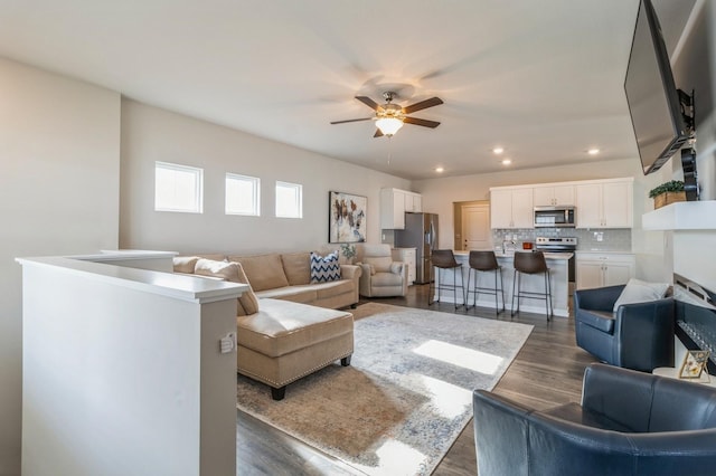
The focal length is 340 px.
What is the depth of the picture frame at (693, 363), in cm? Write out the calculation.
Opposite edges: (677, 372), (708, 372)
Real size: about 14.9 cm
Size in the image = 708 - 677 = 31 px
Distance from the camera = focal length * real size / size in the image = 340 * 14.9 / 31 = 163.4 cm
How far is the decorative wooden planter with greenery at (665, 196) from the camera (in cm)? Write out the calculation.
Opposite edges: (649, 196), (684, 186)
Real size: about 22.5 cm
Size in the image = sqrt((684 - 649)^2 + (196 - 186)^2) = 36 px
Distance from the camera = focal length * real size / size in the image = 340 * 22.5 / 36 = 212.5 cm
